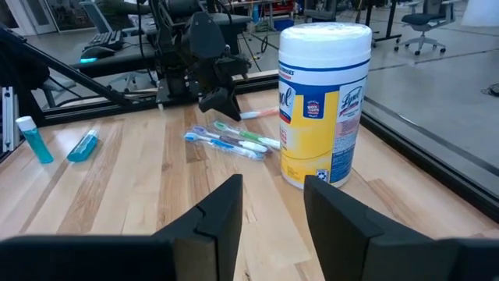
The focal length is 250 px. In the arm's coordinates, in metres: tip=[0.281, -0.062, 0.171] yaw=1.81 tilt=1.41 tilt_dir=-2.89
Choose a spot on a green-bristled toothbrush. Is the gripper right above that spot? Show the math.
Green-bristled toothbrush: at (222, 127)
Spot straight below the gripper: below the image
Gap right in the image ≈ -0.082 m
Gap up in the image ≈ 0.399 m
Image right, in the arm's axes = (cos(yaw), sin(yaw)) = (cos(1.81), sin(1.81)) = (-0.237, 0.972)
Image up, in the arm's axes = (-sin(yaw), cos(yaw)) = (-0.972, -0.237)
Move = gap right × image right + gap up × image up = -0.082 × (-0.237, 0.972) + 0.399 × (-0.972, -0.237) = (-0.368, -0.174) m
Target = tip + move = (0.281, -0.062) + (-0.368, -0.174) = (-0.087, -0.236) m
Distance to move = √((-0.368)² + (-0.174)²) = 0.407 m
Lined up (within 0.02 m)? 0.407 ≥ 0.02, so no
